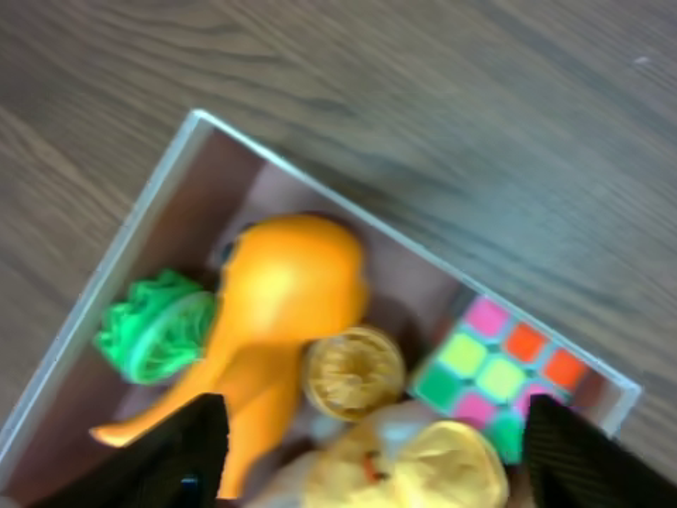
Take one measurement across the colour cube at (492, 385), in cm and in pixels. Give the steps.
Actual span ~ 5.0 cm
Edges: (467, 421), (535, 326)
Span in pixels = sqrt((535 - 467)**2 + (421 - 326)**2) = 117 px
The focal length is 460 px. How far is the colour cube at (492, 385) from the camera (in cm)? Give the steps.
Depth = focal length * actual span / span in pixels = 460 * 5.0 / 117 = 19.7 cm
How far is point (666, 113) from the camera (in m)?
0.239
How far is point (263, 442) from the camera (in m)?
0.212
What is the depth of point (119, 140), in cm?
27.1
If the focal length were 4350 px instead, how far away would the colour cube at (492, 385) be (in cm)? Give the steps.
Depth = focal length * actual span / span in pixels = 4350 * 5.0 / 117 = 185.9 cm
